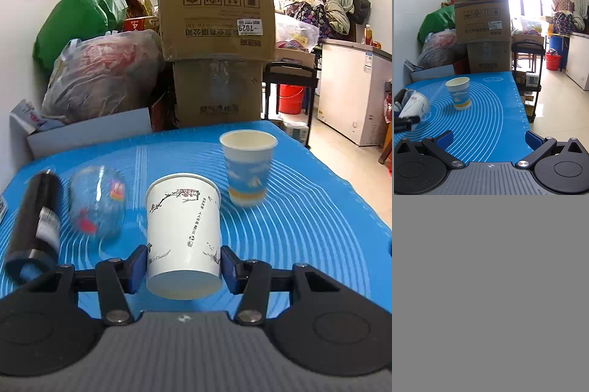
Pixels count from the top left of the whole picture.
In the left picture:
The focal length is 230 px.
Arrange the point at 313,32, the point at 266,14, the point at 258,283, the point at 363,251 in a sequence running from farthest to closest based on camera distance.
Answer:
the point at 313,32
the point at 266,14
the point at 363,251
the point at 258,283

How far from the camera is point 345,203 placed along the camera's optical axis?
283mm

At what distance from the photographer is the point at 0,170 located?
0.387 meters

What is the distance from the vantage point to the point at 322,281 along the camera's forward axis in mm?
80

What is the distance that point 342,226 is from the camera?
24.9 cm

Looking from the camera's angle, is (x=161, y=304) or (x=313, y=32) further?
(x=313, y=32)

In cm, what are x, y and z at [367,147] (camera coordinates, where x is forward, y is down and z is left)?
(145.3, -40.3, -145.4)

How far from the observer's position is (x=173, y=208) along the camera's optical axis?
0.491ft

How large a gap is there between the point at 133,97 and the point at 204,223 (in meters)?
0.500

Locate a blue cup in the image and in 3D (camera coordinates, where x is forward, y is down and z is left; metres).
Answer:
(247, 168), at (0.256, -0.031, -0.060)

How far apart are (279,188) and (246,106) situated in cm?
35.2

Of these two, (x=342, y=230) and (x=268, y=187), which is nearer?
(x=342, y=230)

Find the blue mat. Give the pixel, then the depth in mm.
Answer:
[319,225], 255 mm

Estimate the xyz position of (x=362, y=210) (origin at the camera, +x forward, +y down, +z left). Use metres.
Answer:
(0.266, 0.022, -0.247)

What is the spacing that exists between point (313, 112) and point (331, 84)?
50.0cm

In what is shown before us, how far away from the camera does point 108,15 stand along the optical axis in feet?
1.788

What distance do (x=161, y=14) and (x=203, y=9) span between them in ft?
0.295

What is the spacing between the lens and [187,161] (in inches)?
15.84

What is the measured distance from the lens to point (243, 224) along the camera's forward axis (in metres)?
0.270

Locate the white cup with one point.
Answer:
(184, 234)
